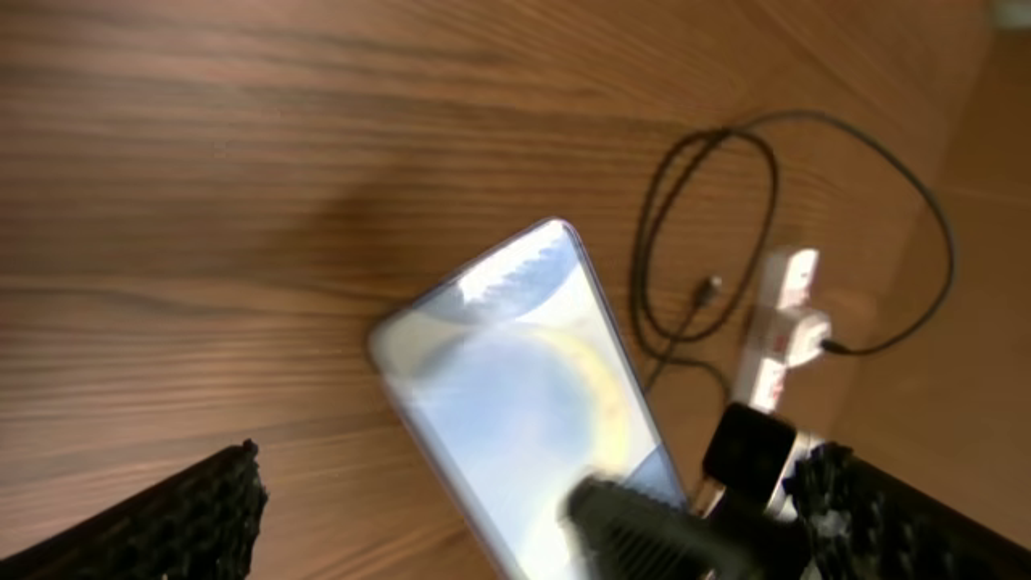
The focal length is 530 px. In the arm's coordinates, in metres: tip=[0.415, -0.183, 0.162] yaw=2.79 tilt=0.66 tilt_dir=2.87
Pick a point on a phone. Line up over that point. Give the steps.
Phone: pixel (503, 361)
Going straight down, the gripper lands at: (265, 243)
Error right in the image ≈ 0.043 m
Error up in the image ≈ -0.021 m
Image right, in the arm's axes = (cos(yaw), sin(yaw)) = (cos(2.79), sin(2.79)) = (-0.939, 0.344)
Image up, in the arm's axes = (-sin(yaw), cos(yaw)) = (-0.344, -0.939)
Move = error right · image right + error up · image up = 0.043 · (-0.939, 0.344) + (-0.021) · (-0.344, -0.939) = (-0.033, 0.035) m
New position = tip + move = (0.415, -0.183) + (-0.033, 0.035) = (0.382, -0.148) m
Distance to move = √((-0.033)² + 0.035²) = 0.048 m
Lined up before moving (within 0.02 m)? 0.048 ≥ 0.02, so no
